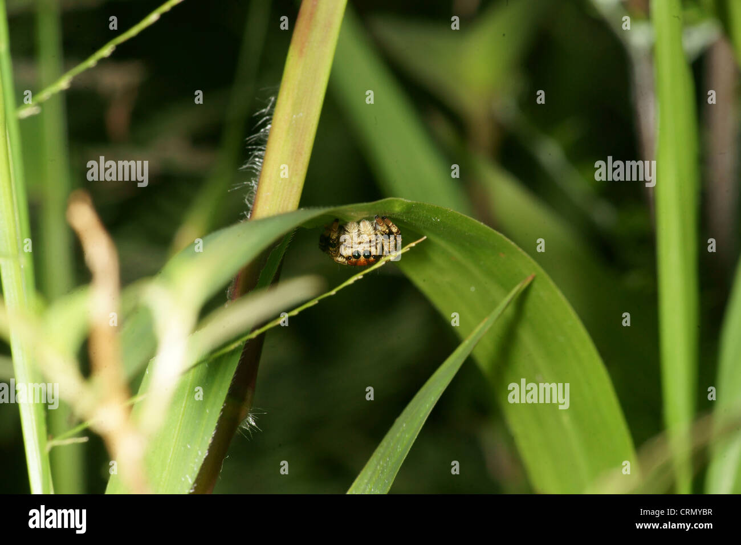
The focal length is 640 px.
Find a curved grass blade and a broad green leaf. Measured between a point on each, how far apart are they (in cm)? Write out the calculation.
Curved grass blade: at (420, 411), depth ≈ 5.5 cm
Broad green leaf: at (450, 288), depth ≈ 6.5 cm
Offset across the image ≈ 1.1 cm
Depth offset = 6.5 − 5.5 = 1.0 cm
Straight-line distance = √(offset across the image² + depth offset²) = √(1.1² + 1.0²) = 1.5 cm
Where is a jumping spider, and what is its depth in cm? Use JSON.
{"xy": [360, 241], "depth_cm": 6.7}
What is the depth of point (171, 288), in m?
0.045
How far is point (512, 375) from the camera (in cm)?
6.7
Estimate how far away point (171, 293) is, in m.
0.044
